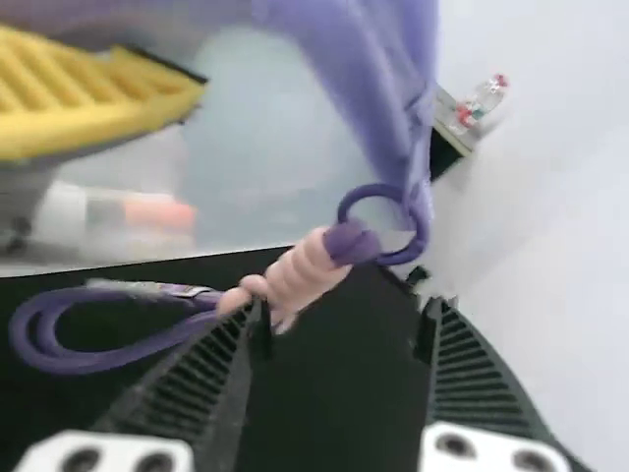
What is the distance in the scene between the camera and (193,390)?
0.091 metres

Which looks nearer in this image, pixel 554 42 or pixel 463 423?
pixel 463 423

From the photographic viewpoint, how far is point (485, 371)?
0.320ft

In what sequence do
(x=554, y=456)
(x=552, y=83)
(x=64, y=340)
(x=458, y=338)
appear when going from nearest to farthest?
(x=554, y=456) → (x=458, y=338) → (x=64, y=340) → (x=552, y=83)

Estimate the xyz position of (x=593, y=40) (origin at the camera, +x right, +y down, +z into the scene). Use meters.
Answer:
(0.702, -0.468, 1.100)

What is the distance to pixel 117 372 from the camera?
0.877ft

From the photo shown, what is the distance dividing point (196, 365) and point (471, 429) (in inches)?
2.22

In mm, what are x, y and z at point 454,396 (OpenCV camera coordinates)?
(30, 34, 91)

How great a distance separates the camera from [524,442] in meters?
0.078

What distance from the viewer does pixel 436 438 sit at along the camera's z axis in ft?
0.256

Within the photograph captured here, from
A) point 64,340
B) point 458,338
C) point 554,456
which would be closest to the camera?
point 554,456

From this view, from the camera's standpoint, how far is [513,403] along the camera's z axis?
88mm

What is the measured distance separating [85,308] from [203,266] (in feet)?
0.318

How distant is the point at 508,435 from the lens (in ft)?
0.266

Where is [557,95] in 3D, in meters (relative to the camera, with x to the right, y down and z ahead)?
(0.646, -0.349, 1.163)

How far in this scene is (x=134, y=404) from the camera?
0.083 meters

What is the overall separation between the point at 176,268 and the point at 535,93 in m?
1.205

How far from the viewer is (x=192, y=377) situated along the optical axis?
93 mm

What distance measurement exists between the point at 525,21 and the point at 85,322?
139.5 cm

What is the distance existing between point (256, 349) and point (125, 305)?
21.3 cm

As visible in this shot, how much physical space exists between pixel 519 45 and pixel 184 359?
56.92 inches
